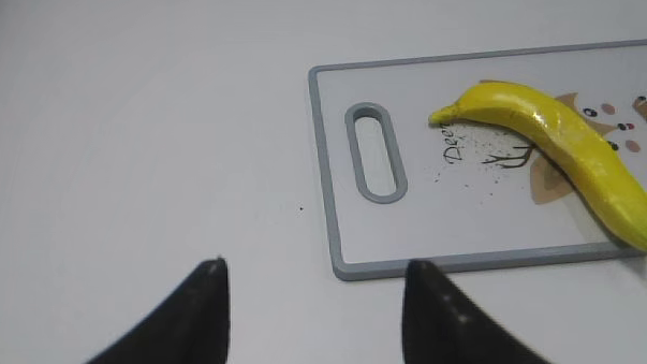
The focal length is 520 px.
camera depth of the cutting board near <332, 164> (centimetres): 43.8
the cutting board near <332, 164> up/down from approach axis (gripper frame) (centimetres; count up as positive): -8.5
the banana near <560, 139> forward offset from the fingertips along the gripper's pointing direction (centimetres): 28.7
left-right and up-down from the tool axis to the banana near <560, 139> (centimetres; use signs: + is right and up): (19.1, -5.5)
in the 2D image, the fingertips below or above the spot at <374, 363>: above
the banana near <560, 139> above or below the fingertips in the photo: above
